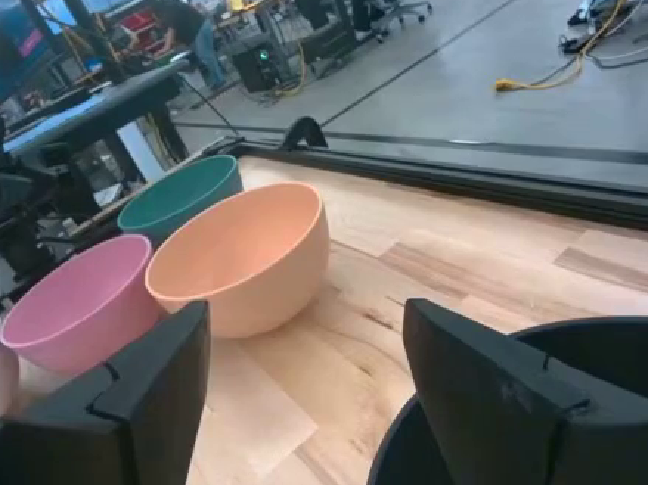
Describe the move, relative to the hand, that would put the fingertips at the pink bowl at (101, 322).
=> Left by 5.4 in / down by 5.5 in / forward by 9.0 in
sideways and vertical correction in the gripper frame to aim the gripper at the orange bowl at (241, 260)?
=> Left by 1.2 in / down by 4.8 in
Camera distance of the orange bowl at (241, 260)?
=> 17.3 in
